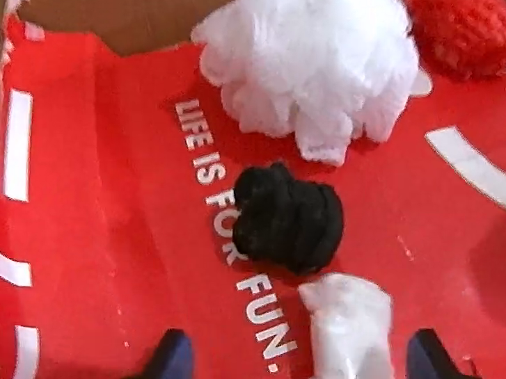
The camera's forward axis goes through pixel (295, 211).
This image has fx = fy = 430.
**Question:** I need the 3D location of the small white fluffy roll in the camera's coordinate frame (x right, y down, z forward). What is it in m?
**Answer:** (0.017, 0.040, 0.130)

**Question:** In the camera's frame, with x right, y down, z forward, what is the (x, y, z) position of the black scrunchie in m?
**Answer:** (-0.004, -0.004, 0.146)

